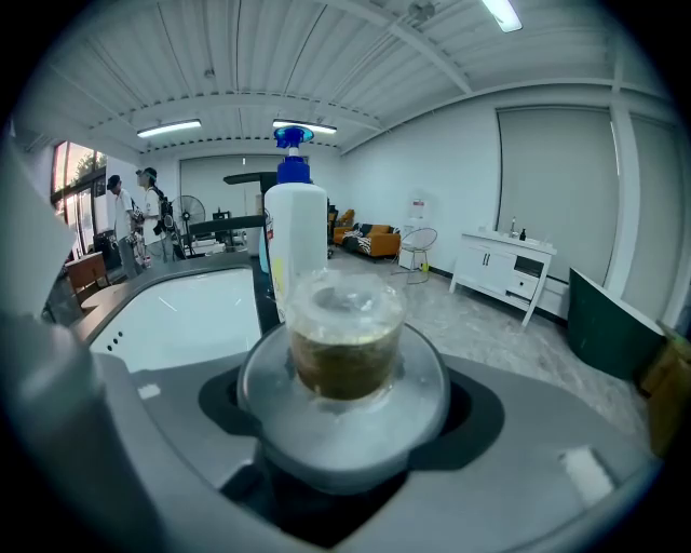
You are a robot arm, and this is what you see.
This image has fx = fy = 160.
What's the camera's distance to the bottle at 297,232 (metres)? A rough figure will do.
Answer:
~0.12 metres
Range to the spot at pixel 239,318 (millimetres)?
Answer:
~202 millimetres
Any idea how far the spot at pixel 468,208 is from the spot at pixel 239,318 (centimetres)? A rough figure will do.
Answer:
~273 centimetres
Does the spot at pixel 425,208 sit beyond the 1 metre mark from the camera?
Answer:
yes
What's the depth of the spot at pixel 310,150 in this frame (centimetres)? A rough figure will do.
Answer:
~399 centimetres
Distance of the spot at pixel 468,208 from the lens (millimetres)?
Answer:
~1926 millimetres
